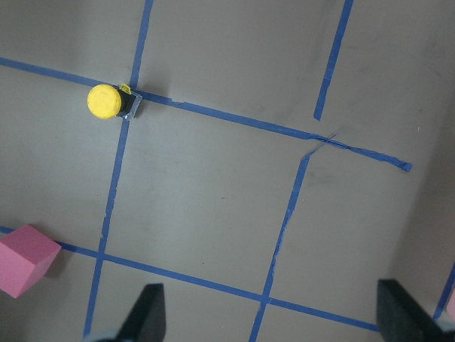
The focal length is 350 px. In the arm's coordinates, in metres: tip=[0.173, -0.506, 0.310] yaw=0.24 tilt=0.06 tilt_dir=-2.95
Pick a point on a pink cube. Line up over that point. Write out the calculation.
Pink cube: at (27, 252)
Going straight down, the gripper lands at: (266, 182)
Gap right in the image: about -0.317 m
Gap up in the image: about -0.085 m
Image right, in the arm's axes = (cos(yaw), sin(yaw)) = (cos(0.24), sin(0.24)) = (0.971, 0.238)
Image up, in the arm's axes = (-sin(yaw), cos(yaw)) = (-0.238, 0.971)
Move = gap right * image right + gap up * image up = -0.317 * (0.971, 0.238) + (-0.085) * (-0.238, 0.971) = (-0.288, -0.158) m
Target = tip + move = (0.173, -0.506) + (-0.288, -0.158) = (-0.115, -0.664) m
Length of the move = sqrt((-0.288)^2 + (-0.158)^2) = 0.328 m
Lined up before moving (within 0.02 m)? 0.328 >= 0.02, so no
